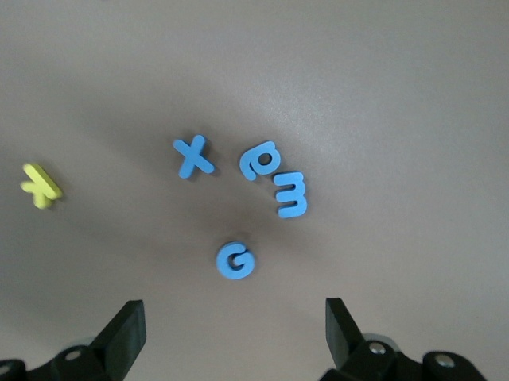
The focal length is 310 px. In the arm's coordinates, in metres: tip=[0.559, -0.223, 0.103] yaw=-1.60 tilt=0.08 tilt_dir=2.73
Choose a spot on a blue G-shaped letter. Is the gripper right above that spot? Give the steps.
Blue G-shaped letter: at (234, 261)
Spot straight below the gripper: (246, 238)
Error right in the image ≈ -0.010 m
Error up in the image ≈ -0.019 m
Image right, in the arm's axes = (cos(yaw), sin(yaw)) = (cos(-1.60), sin(-1.60)) = (-0.029, -1.000)
Image up, in the arm's axes = (-sin(yaw), cos(yaw)) = (1.000, -0.029)
Move = error right × image right + error up × image up = -0.010 × (-0.029, -1.000) + (-0.019) × (1.000, -0.029) = (-0.019, 0.011) m
New position = tip + move = (0.559, -0.223) + (-0.019, 0.011) = (0.540, -0.212) m
Distance to move = √((-0.019)² + 0.011²) = 0.022 m
Lined up (within 0.02 m)? 0.022 ≥ 0.02, so no
